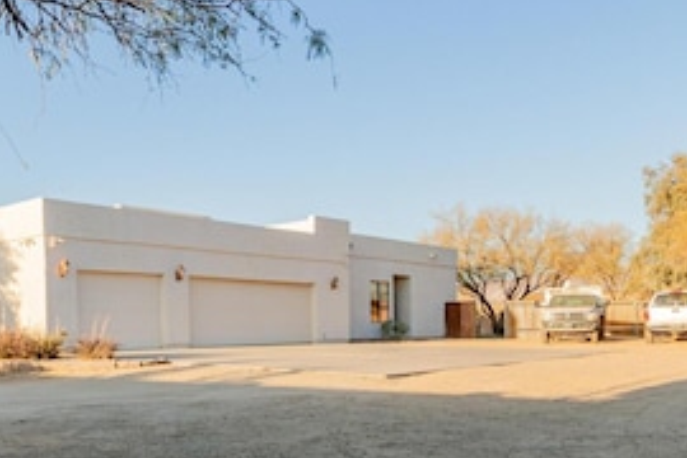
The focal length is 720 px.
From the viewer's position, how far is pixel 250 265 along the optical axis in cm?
2647

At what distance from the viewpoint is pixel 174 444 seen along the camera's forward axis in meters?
6.14

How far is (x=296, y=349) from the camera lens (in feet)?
72.4

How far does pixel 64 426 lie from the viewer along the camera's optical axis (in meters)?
7.25

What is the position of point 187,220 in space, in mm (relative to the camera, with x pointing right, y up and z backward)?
(-5300, 155, -24561)

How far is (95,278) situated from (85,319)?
1336mm

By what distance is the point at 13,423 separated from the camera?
7515 mm

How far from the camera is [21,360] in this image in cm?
1626

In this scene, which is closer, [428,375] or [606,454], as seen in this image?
[606,454]

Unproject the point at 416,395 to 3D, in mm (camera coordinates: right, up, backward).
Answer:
(1011, -2357, -9736)

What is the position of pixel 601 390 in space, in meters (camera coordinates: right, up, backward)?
(3.70, -2.35, -10.00)

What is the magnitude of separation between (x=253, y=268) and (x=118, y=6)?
21.7m

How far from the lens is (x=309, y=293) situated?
2880cm

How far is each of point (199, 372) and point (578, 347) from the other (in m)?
13.5

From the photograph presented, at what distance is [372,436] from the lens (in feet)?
21.2

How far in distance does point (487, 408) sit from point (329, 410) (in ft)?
6.19

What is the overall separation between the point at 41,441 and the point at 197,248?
18.5 metres

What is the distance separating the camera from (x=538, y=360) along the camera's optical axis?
16511 millimetres

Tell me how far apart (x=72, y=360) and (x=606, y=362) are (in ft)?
39.9
